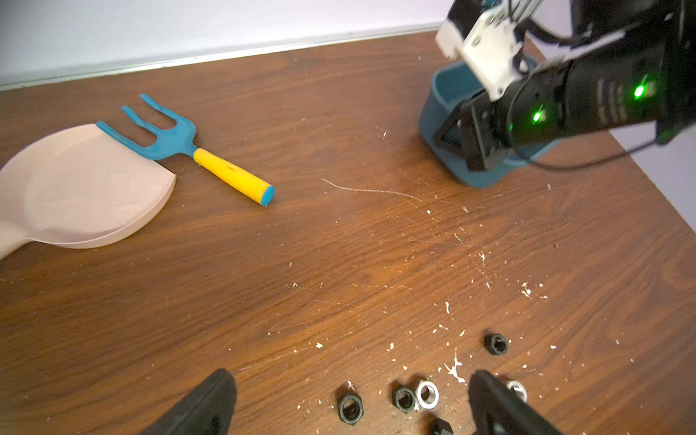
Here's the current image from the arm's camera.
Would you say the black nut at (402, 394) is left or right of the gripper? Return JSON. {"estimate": "right"}
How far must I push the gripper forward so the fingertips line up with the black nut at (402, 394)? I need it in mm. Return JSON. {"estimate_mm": 95}
